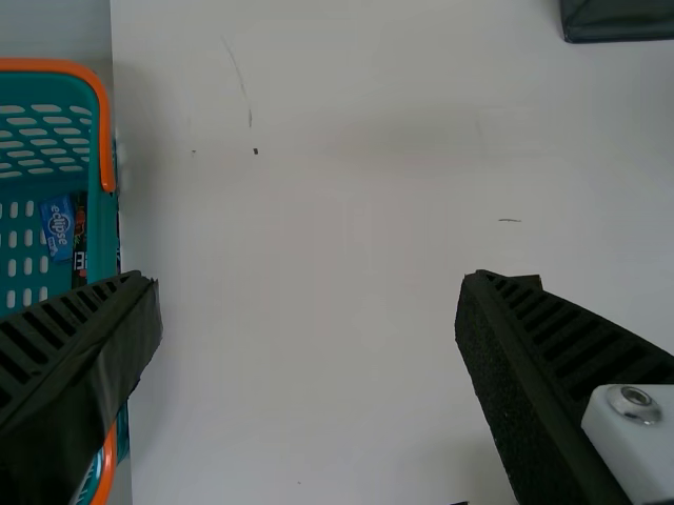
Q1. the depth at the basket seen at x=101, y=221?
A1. Estimated at 308 millimetres.

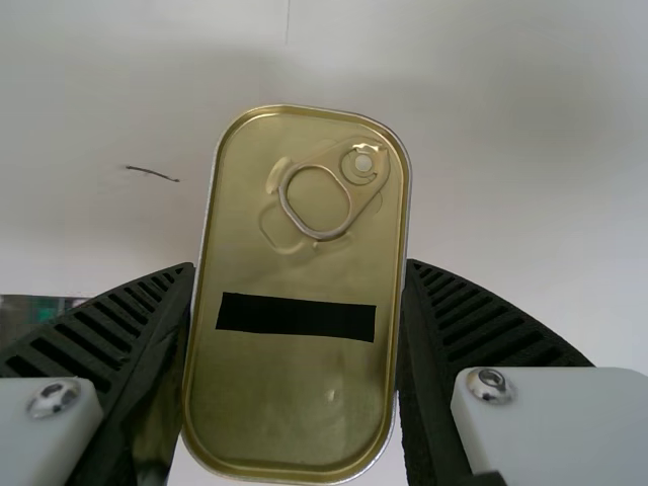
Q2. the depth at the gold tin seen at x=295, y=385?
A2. Estimated at 109 millimetres.

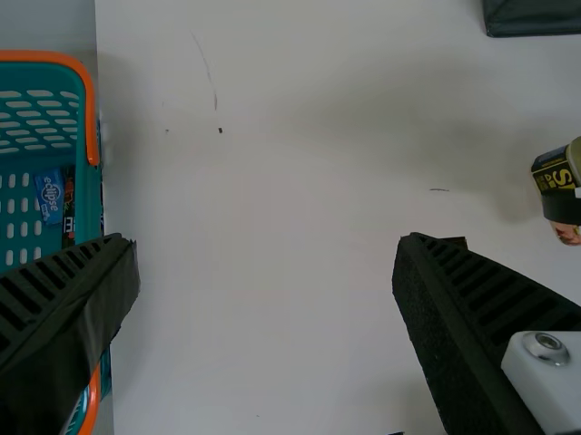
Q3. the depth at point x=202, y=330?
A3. Estimated at 349 millimetres.

